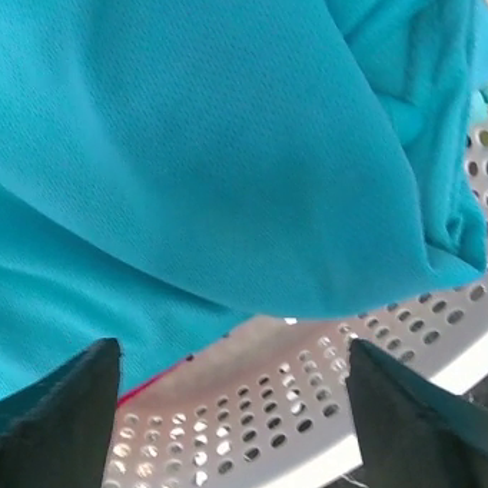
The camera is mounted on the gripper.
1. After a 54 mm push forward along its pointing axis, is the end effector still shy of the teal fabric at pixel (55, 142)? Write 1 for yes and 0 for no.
0
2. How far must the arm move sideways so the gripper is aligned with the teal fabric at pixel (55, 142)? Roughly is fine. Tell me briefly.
Best guess: 44 mm left.
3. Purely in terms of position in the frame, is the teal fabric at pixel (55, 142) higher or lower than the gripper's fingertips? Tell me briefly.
In the frame, the teal fabric at pixel (55, 142) appears higher than the gripper's fingertips.
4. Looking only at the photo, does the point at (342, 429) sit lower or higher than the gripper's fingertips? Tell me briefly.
In the photo, the point at (342, 429) appears lower than the gripper's fingertips.
